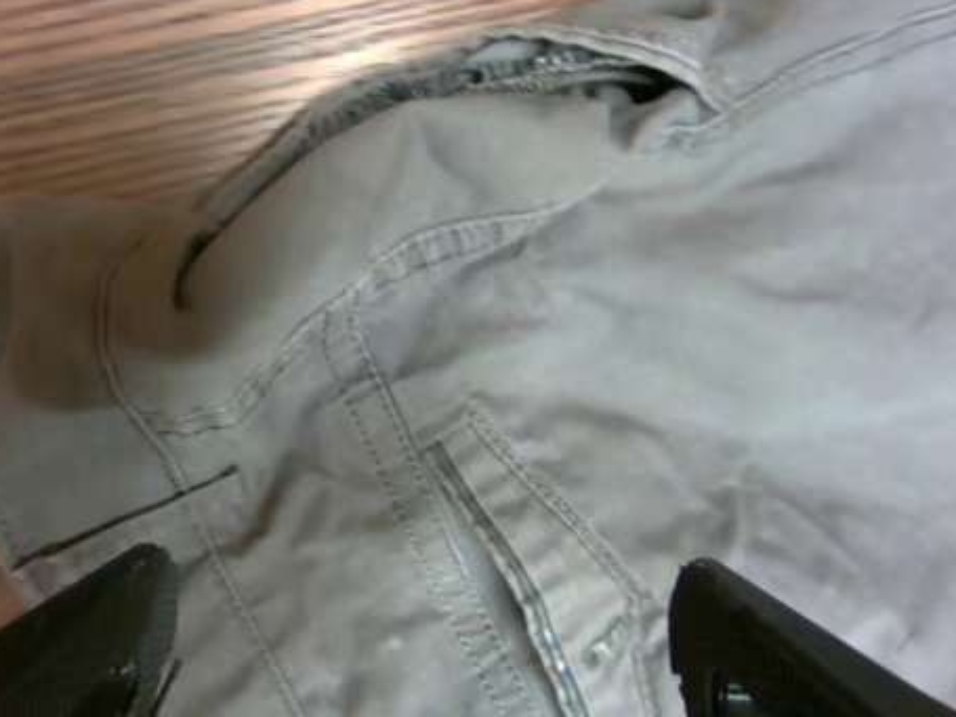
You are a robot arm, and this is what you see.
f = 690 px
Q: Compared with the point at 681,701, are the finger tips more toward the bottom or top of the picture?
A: The finger tips are nearer the top of the picture than the point at 681,701.
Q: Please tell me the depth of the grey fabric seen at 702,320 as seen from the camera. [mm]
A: By my estimate, the grey fabric seen at 702,320 is 207 millimetres from the camera.
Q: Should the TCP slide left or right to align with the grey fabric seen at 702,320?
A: To grasp the grey fabric seen at 702,320, the jaws have to slide right.
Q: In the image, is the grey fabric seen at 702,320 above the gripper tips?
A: Yes.
